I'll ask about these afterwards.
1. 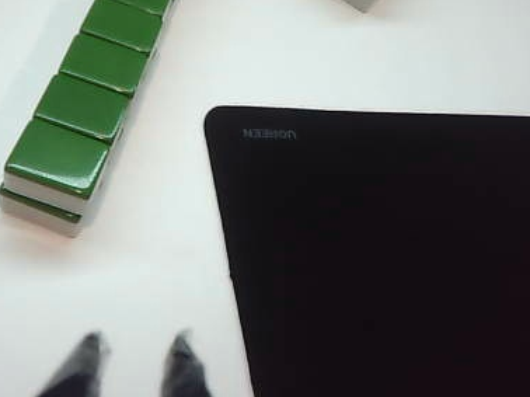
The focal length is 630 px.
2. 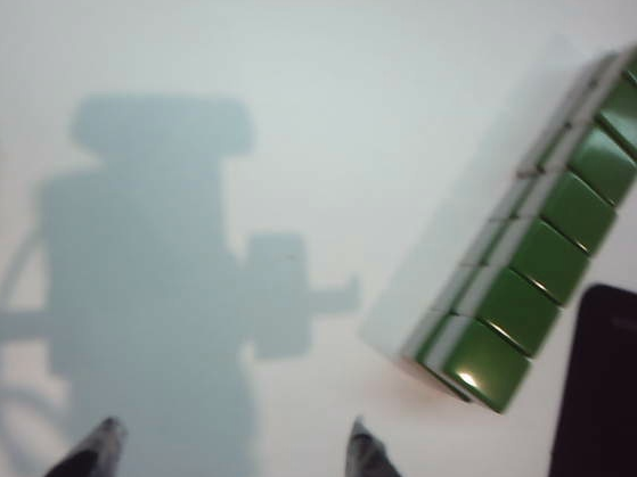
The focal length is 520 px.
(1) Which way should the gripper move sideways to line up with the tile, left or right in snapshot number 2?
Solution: right
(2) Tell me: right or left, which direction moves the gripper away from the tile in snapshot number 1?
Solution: right
